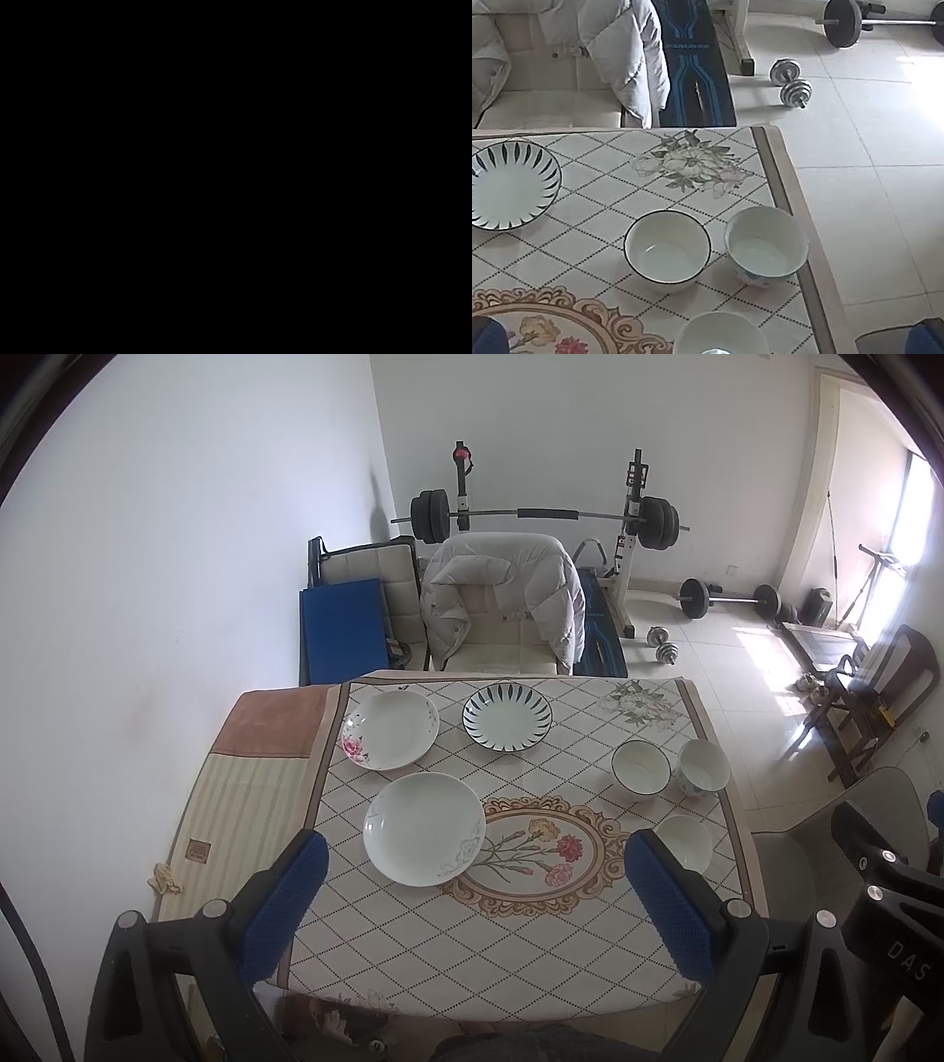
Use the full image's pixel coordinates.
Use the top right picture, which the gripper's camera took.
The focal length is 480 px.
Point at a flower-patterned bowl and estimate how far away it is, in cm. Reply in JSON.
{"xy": [768, 244], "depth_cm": 71.5}
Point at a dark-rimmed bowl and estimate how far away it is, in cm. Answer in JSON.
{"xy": [667, 250], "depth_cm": 68.8}
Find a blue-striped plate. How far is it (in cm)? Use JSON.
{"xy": [506, 184], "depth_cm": 73.3}
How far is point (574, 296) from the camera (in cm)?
62.5
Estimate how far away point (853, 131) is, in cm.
198.5
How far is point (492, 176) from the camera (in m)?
0.739
